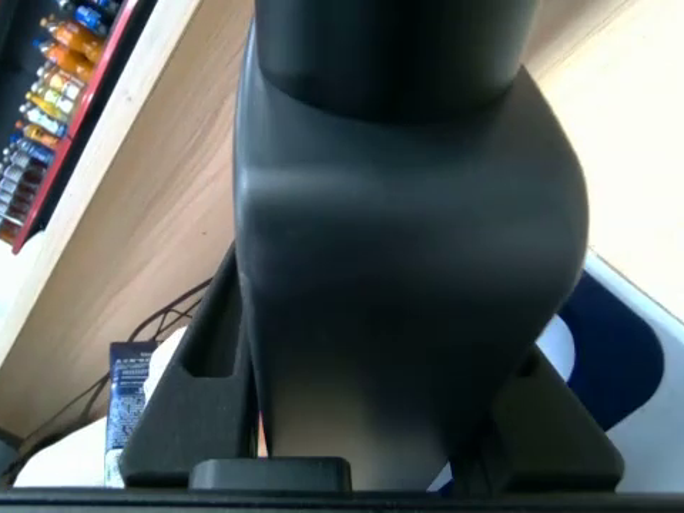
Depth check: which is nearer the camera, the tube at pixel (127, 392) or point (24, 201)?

The tube at pixel (127, 392)

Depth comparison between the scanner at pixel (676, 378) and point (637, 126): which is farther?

Point (637, 126)

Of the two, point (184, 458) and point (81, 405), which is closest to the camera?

Point (184, 458)

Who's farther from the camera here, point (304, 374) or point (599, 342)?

Point (599, 342)

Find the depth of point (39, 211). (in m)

About 2.009 m

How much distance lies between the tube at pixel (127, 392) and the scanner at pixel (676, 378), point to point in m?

About 0.392 m

